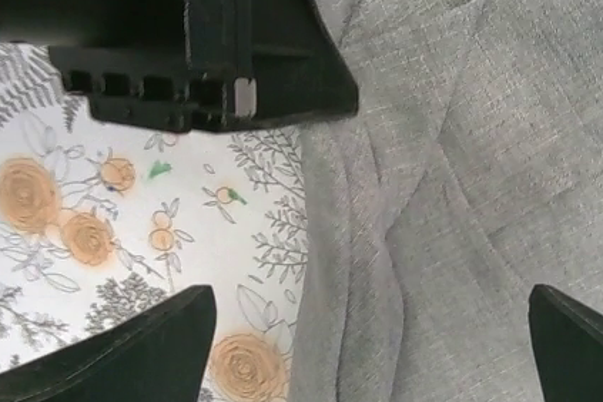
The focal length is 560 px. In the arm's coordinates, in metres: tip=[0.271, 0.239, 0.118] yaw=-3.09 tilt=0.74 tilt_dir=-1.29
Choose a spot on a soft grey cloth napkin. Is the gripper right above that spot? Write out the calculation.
Soft grey cloth napkin: at (598, 129)
Where the gripper would land: (421, 235)
Offset right in the picture ≈ 0.072 m
Offset up in the picture ≈ 0.046 m
Picture right, in the arm's axes = (cos(yaw), sin(yaw)) = (cos(-3.09), sin(-3.09)) = (-0.999, -0.052)
Picture up, in the arm's axes = (-sin(yaw), cos(yaw)) = (0.052, -0.999)
Move = offset right × picture right + offset up × picture up = 0.072 × (-0.999, -0.052) + 0.046 × (0.052, -0.999) = (-0.070, -0.050) m
New position = tip + move = (0.271, 0.239) + (-0.070, -0.050) = (0.201, 0.189) m
Length of the move = √((-0.070)² + (-0.050)²) = 0.086 m
Lined up (within 0.02 m)? 0.086 ≥ 0.02, so no
